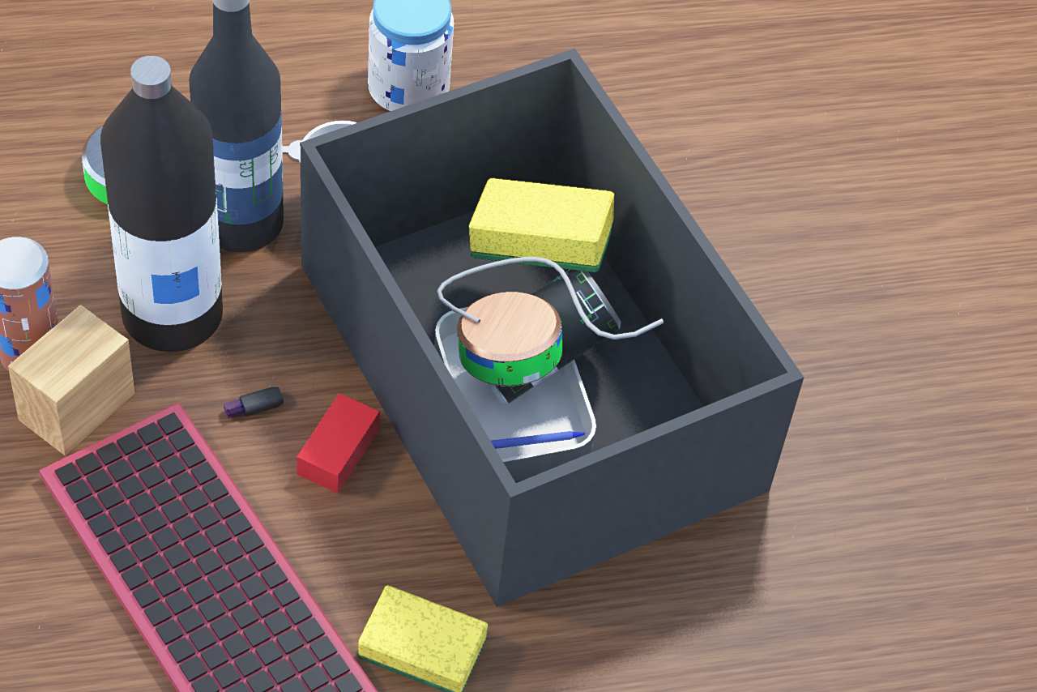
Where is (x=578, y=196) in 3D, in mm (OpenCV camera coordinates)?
(51, -127, 1943)

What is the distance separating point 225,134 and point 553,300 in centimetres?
30.7

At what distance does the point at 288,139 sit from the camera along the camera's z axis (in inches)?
83.47

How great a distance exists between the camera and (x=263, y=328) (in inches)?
78.54

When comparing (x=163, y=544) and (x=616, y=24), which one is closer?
(x=163, y=544)

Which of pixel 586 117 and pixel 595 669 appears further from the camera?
pixel 586 117

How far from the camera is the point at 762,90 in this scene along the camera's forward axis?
219.7 cm

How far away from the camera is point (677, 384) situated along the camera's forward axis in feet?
6.521

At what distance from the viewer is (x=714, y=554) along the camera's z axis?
1.895 metres

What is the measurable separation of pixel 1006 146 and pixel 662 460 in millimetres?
593

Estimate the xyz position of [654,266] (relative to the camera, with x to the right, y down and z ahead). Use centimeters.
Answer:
(11.7, -6.9, 196.6)

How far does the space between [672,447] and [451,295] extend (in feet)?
1.077

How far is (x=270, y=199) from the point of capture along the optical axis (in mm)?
2002

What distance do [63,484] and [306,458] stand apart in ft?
0.652

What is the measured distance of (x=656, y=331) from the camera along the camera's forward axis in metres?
2.012

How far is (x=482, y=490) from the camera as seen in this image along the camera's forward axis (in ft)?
5.818
